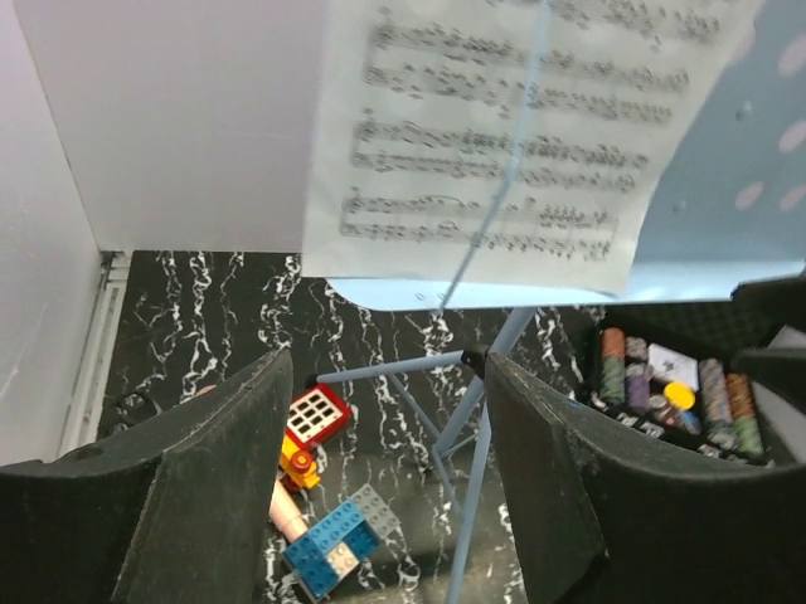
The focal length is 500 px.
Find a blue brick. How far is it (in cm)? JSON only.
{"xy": [359, 540], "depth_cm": 59.7}
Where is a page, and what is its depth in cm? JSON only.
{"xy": [430, 81], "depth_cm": 22.9}
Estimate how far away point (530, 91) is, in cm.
24.3
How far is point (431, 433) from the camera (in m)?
0.739
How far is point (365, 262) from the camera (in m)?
0.286
